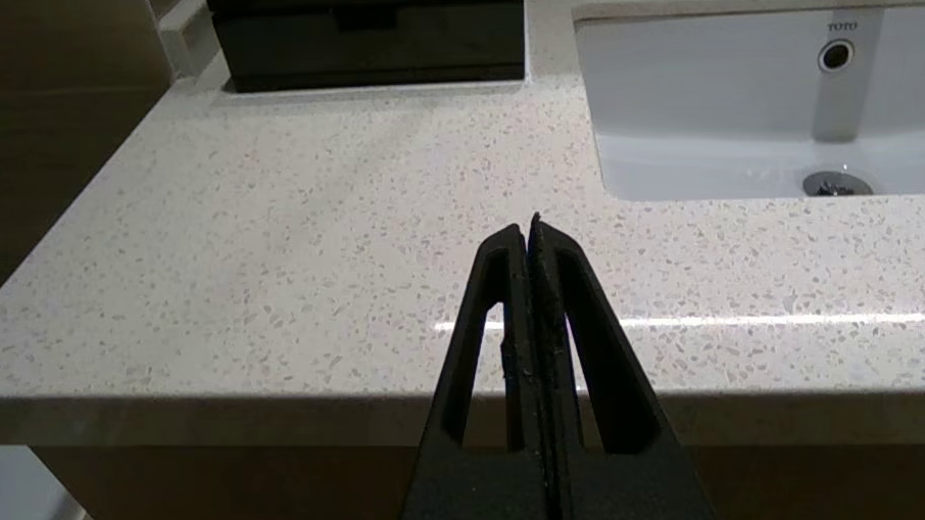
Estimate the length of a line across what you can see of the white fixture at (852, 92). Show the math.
Physical span ≈ 15.2 cm
Endpoints: (850, 8), (855, 176)
Apparent span = sqrt((855 - 850)^2 + (176 - 8)^2) = 168 px
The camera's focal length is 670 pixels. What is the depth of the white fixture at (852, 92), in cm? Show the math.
Distance from the camera = focal length * physical span / apparent span = 670 * 15.2 / 168 = 60.6 cm
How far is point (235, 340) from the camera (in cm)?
30.9
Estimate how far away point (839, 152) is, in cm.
65.1
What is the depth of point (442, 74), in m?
0.482
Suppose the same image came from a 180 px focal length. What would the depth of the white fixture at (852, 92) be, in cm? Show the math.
Distance from the camera = focal length * physical span / apparent span = 180 * 15.2 / 168 = 16.3 cm
